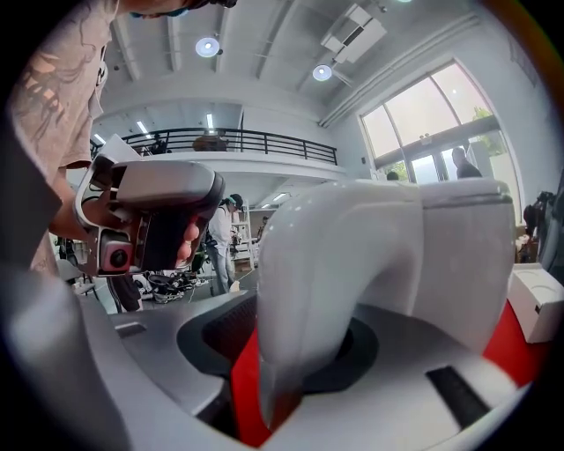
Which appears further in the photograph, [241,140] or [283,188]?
[283,188]

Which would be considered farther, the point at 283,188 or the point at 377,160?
the point at 283,188

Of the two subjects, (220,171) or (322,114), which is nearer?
(220,171)

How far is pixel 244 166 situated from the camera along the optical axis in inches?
99.63

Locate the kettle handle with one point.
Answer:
[308,290]

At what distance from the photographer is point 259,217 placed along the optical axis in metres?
4.823

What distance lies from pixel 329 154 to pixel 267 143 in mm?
1720

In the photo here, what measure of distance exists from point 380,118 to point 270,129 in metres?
2.775

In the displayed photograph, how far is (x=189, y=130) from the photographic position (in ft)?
7.539

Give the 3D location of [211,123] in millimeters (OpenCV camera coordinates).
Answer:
(-2186, -3134, 3242)

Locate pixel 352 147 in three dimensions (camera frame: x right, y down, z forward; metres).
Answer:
(1.801, -1.984, 2.895)

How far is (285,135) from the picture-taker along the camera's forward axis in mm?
2971

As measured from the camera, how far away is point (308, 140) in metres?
3.168

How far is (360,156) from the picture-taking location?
2.764 m

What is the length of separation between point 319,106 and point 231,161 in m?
3.338

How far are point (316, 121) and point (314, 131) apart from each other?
0.428 m

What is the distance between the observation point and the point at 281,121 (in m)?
2.956

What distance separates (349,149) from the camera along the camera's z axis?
9.813 feet
